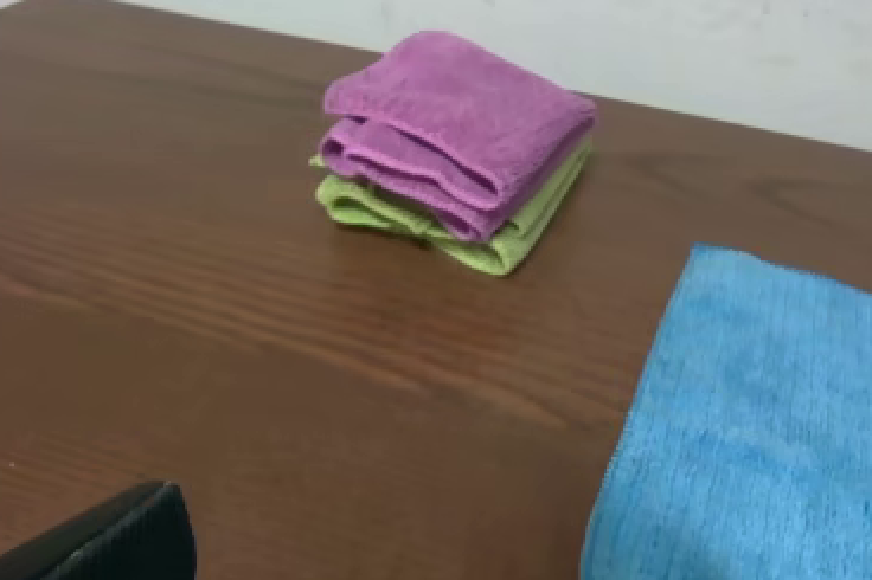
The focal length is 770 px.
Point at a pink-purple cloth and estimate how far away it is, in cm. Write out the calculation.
Position in the image: (456, 131)
Edges: (349, 76), (543, 179)
Size in pixels = √((543 - 349)² + (179 - 76)²) = 220 px
Actual size ≈ 11.7 cm
Distance = focal length × actual size / size in pixels = 770 × 11.7 / 220 = 41.0 cm
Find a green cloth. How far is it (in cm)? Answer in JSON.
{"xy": [361, 207], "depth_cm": 41.5}
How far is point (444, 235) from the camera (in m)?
0.399
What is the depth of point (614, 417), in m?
0.331
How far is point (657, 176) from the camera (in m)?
0.517
